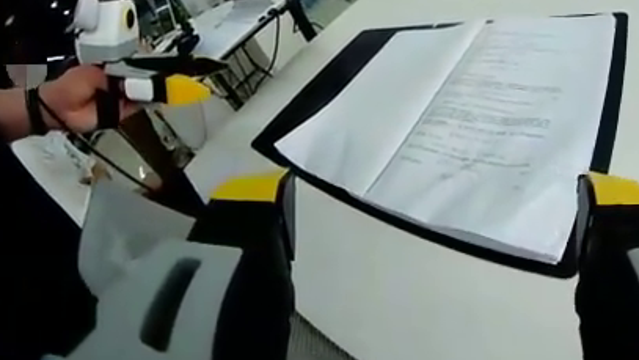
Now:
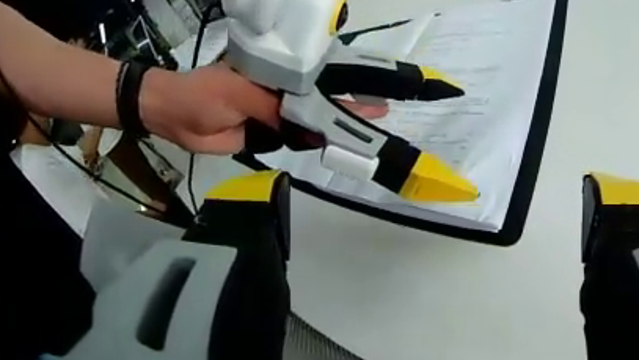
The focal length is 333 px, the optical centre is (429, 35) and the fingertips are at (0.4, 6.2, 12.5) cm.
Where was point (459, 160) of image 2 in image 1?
[519, 186]
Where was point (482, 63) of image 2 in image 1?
[541, 82]
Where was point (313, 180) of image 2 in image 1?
[347, 186]
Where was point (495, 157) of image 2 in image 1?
[558, 187]
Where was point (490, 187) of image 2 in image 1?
[553, 218]
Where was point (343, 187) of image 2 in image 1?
[384, 200]
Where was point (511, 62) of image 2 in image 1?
[571, 84]
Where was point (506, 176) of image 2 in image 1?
[568, 207]
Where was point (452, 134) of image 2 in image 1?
[511, 156]
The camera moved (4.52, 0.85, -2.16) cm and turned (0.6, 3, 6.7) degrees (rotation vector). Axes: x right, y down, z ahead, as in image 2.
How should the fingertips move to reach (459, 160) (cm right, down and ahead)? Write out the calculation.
In image 1: (519, 186)
Lens distortion: too large to triangulate
Depth ≈ 25.3 cm
Right of the camera ≈ 2.4 cm
Down from the camera ≈ 10.0 cm
Offset = (right, down, depth) - fingertips = (2.4, 10.0, 25.3) - (0.4, 6.2, 12.5) = (2.0, 3.8, 12.8) cm
Between the fingers? no
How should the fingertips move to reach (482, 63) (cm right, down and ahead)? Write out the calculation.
In image 1: (541, 82)
Lens distortion: too large to triangulate
Depth ≈ 35.3 cm
Right of the camera = (x - centre x) * depth / focal length = (482 - 429) * 35.3 / 333 = 5.6 cm
Down from the camera = (y - centre y) * depth / focal length = (63 - 35) * 35.3 / 333 = 3.0 cm
Offset = (right, down, depth) - fingertips = (5.6, 3.0, 35.3) - (0.4, 6.2, 12.5) = (5.2, -3.2, 22.8) cm
Between the fingers? no
